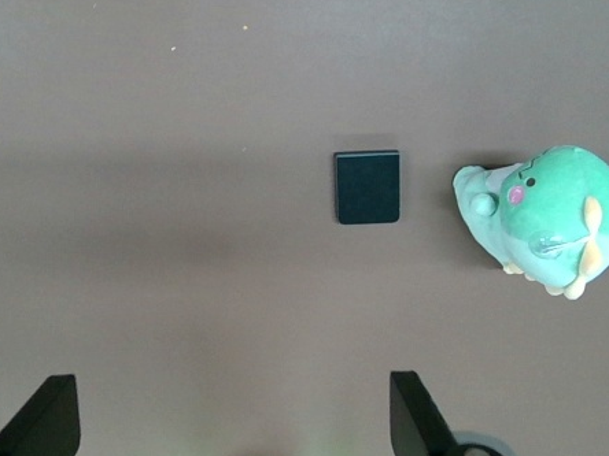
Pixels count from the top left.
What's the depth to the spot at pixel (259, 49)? 57.2 centimetres or so.
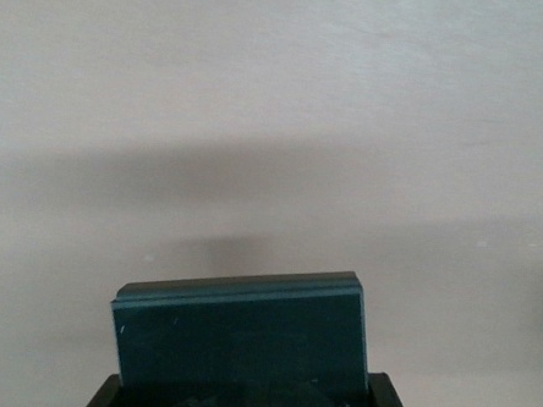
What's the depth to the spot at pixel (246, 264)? 25.4 centimetres or so.
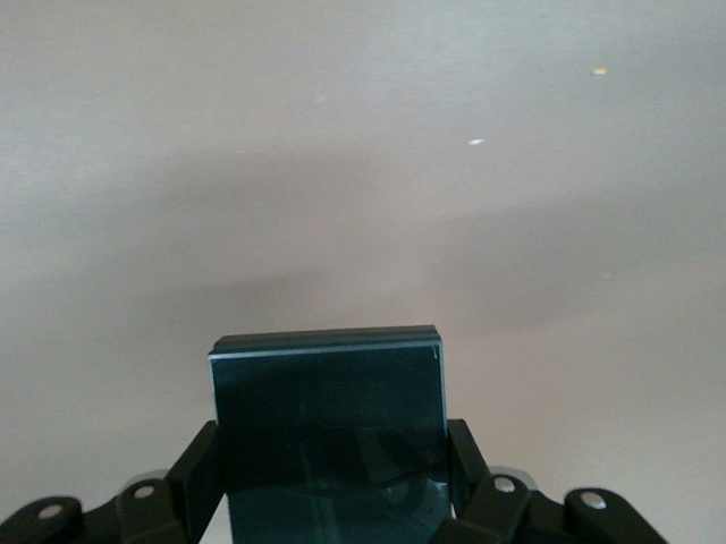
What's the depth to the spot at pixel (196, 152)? 26.3 centimetres or so.
